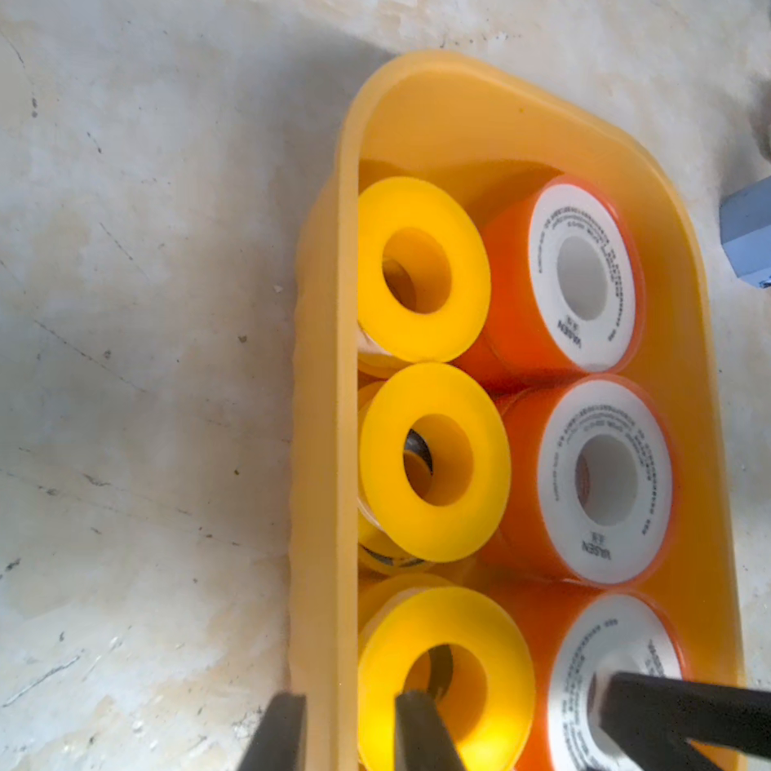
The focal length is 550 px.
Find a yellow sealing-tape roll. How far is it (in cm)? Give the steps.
Pixel: (424, 281)
Edges: (424, 180), (424, 361)
Apparent size = 361 − 180 = 181 px
Real size ≈ 5.7 cm
Depth = focal length × real size / apparent size = 550 × 5.7 / 181 = 17.3 cm
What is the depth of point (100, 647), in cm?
16.3
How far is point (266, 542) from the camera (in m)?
0.190
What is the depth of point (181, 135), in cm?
19.6
